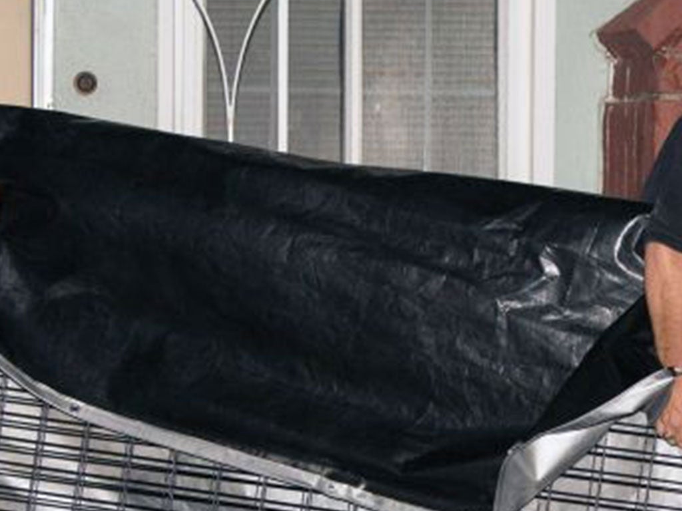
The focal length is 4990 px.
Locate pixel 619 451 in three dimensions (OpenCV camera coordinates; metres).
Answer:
(0.60, 0.42, 10.74)

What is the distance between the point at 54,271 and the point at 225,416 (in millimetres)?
564

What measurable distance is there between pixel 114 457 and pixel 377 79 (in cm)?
399

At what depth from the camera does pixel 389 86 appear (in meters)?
14.9

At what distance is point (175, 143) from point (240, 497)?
84cm

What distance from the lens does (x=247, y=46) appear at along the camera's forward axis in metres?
14.7

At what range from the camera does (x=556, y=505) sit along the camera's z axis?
10788 mm

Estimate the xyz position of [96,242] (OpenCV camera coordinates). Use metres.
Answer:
(-0.55, -0.03, 11.20)

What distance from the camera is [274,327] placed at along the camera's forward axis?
11.1 metres

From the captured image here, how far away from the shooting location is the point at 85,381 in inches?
434

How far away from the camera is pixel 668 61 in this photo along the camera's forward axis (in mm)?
14109

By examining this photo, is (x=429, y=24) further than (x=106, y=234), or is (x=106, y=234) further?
(x=429, y=24)

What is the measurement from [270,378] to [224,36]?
147 inches

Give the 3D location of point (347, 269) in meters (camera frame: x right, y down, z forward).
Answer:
(0.02, 0.03, 11.08)

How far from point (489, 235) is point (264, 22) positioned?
3.82 metres

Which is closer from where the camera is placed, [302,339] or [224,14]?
[302,339]

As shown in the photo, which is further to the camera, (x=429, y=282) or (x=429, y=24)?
(x=429, y=24)

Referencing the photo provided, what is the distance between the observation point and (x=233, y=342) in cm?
1111

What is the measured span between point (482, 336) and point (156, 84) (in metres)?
3.65

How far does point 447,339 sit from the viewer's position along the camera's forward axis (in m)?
11.0

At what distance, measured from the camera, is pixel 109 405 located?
11.0 m
